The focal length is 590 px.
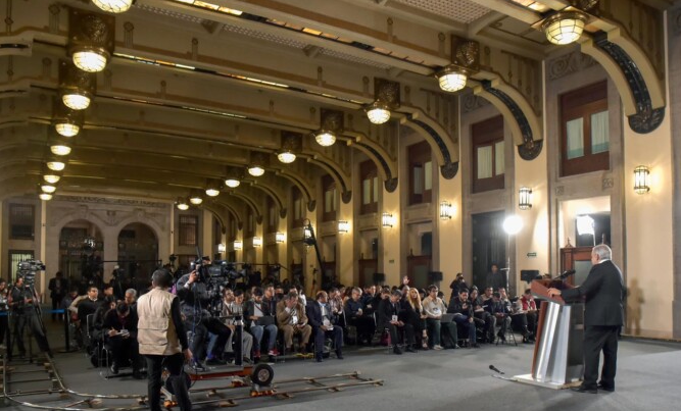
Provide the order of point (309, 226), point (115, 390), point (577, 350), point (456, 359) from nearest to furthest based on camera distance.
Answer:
point (577, 350) → point (115, 390) → point (456, 359) → point (309, 226)

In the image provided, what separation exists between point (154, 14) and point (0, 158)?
1246cm

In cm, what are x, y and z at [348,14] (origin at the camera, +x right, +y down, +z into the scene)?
(14, -335, 1033)

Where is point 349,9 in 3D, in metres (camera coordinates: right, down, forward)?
(0.16, -3.45, 10.37)

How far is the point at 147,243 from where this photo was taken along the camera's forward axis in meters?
34.5

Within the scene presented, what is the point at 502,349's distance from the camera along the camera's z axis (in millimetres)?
10822

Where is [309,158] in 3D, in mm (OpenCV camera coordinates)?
(-1060, -1625, 20345)

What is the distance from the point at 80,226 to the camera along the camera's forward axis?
1346 inches

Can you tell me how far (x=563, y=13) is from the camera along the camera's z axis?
9.37 meters

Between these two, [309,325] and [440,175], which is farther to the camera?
[440,175]

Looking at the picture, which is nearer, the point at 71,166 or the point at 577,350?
the point at 577,350

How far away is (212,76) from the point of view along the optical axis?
1266 centimetres

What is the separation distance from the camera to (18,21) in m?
9.73

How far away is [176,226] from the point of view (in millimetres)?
34466

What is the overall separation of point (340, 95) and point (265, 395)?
28.1 feet

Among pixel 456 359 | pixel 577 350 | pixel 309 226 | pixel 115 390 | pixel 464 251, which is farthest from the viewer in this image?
pixel 309 226

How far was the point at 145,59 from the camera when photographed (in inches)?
447

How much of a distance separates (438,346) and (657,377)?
4.90 meters

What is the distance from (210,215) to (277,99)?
825 inches

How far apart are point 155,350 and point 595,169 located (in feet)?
33.8

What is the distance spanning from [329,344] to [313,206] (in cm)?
1248

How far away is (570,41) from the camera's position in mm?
9508

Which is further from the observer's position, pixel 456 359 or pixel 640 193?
pixel 640 193
